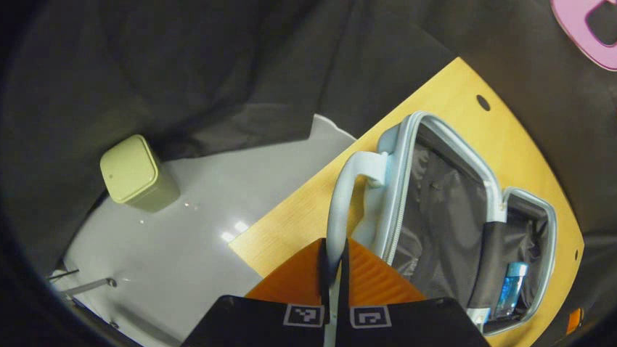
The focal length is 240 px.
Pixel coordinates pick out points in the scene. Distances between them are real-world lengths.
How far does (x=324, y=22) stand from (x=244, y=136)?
555 mm

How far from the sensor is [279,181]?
3.110 ft

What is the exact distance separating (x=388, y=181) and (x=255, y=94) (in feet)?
2.179

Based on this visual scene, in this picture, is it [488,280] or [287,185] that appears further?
[287,185]

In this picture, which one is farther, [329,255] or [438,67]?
[438,67]

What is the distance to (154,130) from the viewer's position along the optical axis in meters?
0.561

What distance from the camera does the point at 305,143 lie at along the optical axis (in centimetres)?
104.1

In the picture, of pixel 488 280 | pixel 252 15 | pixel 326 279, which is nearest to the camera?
pixel 326 279

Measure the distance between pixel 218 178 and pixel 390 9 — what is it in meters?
0.915

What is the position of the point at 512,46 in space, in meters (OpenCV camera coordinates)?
(0.529, -0.369, 0.337)

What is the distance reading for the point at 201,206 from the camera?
0.829m

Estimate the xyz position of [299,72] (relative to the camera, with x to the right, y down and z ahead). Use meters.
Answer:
(-0.039, -0.380, 0.713)

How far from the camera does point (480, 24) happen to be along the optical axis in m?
0.365

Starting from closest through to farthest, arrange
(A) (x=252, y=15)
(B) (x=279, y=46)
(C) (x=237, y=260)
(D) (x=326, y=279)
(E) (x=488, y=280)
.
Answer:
(D) (x=326, y=279), (E) (x=488, y=280), (A) (x=252, y=15), (B) (x=279, y=46), (C) (x=237, y=260)

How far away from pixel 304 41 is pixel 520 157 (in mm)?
721

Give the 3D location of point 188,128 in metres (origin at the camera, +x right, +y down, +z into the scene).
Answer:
(-0.401, -0.156, 0.682)

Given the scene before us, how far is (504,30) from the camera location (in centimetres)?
32.2

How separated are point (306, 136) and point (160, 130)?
2.041 ft

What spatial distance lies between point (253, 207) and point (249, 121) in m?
0.370

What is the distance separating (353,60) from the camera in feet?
2.444

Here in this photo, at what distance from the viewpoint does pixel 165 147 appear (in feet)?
2.391

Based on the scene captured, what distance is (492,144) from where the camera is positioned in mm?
392

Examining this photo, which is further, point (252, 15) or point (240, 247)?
point (252, 15)
